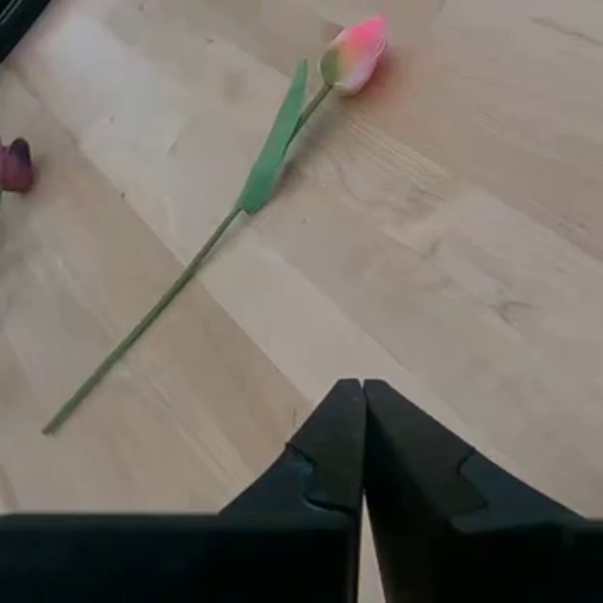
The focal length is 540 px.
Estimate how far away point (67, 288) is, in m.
0.40
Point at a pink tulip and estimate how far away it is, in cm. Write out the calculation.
Position in the image: (347, 64)
Edges: (336, 38), (375, 62)
Span in pixels = √((375 − 336)² + (62 − 38)²) = 46 px
Actual span ≈ 2.7 cm
Distance = focal length × actual span ÷ span in pixels = 540 × 2.7 ÷ 46 = 31.7 cm
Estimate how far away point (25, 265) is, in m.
0.43
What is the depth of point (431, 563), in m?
0.06
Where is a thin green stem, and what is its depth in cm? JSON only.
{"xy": [123, 345], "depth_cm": 35.3}
